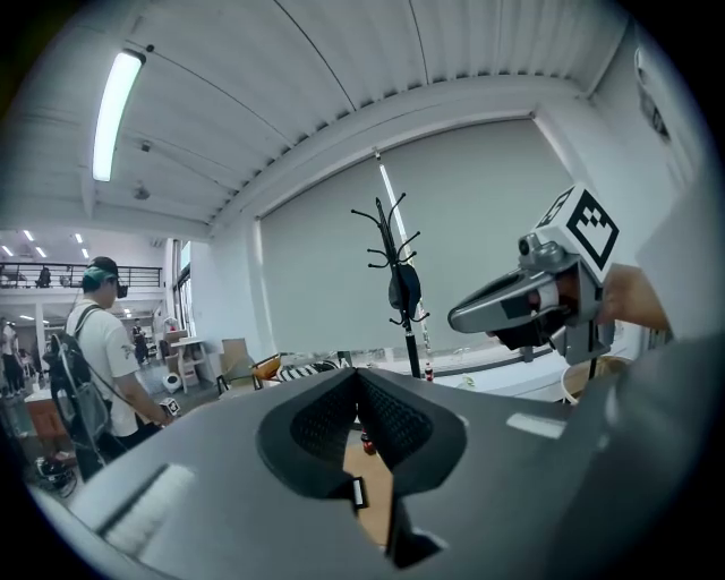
Along the viewing direction, how far away is pixel x=383, y=281, in meters?
Looks like 1.48 metres.

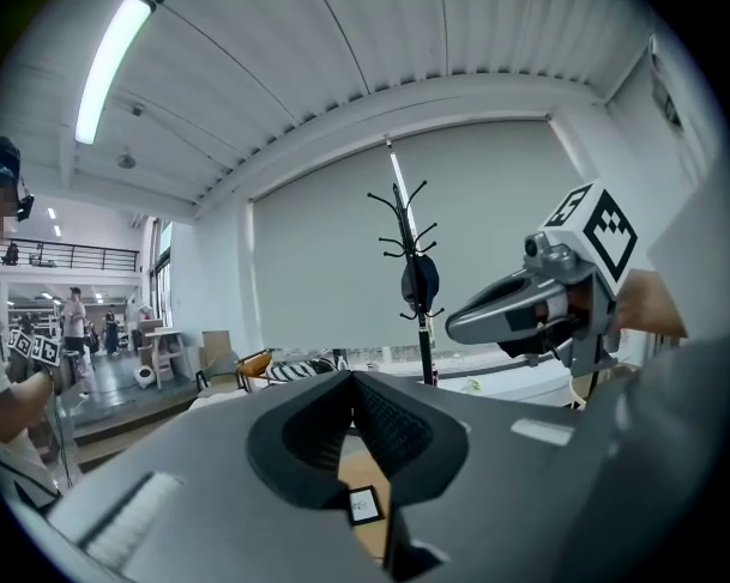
Along the viewing direction, how far away is pixel x=380, y=308, in meters?
Looks like 1.49 metres.

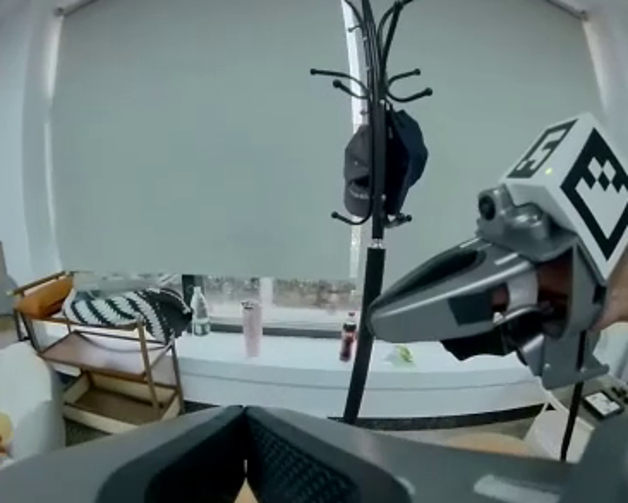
Along the viewing direction, how far away is pixel x=292, y=54, in meters?
Looks like 1.12 metres.

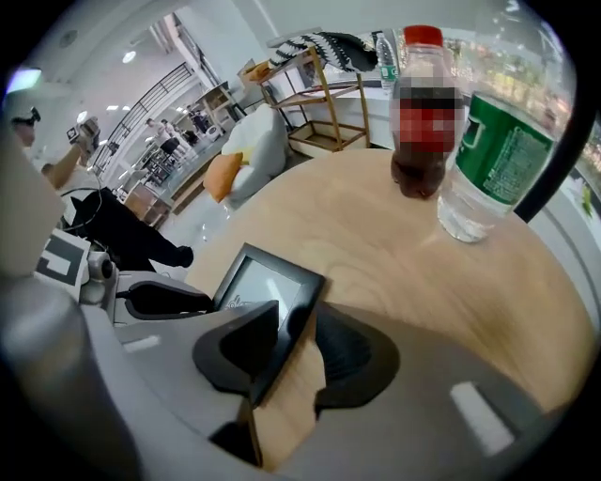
Along the viewing direction, how far away is pixel x=321, y=180, in meters?
Looks like 0.20 metres.

